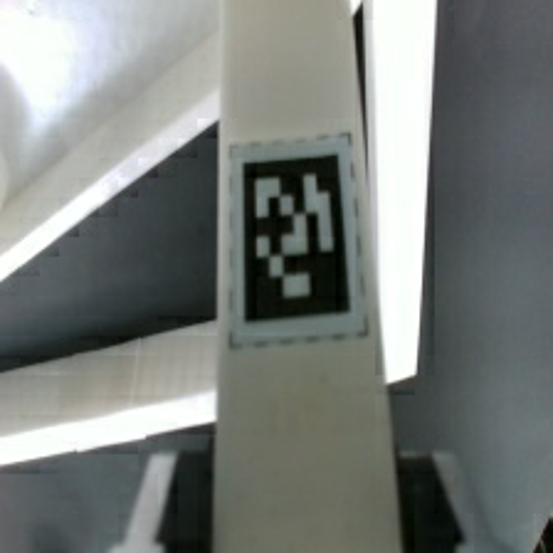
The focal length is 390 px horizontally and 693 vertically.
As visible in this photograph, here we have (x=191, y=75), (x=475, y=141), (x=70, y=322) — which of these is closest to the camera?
(x=191, y=75)

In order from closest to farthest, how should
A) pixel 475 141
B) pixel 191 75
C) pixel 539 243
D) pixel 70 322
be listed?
1. pixel 191 75
2. pixel 475 141
3. pixel 539 243
4. pixel 70 322

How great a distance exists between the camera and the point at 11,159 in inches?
7.51

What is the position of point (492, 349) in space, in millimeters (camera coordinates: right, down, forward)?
(146, 30, 269)

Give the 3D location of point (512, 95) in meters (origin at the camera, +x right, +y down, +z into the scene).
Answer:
(0.107, -0.046, 0.181)

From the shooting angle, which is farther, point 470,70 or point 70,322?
point 70,322

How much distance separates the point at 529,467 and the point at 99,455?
0.376 meters

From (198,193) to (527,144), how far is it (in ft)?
0.543

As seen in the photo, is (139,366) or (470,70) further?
(139,366)

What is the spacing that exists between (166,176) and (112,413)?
0.333ft

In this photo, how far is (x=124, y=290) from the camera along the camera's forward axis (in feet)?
0.775

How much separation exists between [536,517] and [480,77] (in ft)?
1.135

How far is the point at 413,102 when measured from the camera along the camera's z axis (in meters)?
0.146

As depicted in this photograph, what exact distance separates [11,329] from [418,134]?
0.253 metres

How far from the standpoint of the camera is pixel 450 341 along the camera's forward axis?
0.265m

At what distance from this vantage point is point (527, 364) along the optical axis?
27.8 cm

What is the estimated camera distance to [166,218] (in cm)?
21.1

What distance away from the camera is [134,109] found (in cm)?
17.1

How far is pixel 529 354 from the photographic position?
0.273 m

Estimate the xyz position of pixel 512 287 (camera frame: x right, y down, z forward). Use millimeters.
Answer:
(142, 5, 241)

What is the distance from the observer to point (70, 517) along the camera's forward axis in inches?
15.01

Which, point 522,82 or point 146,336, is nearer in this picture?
point 522,82
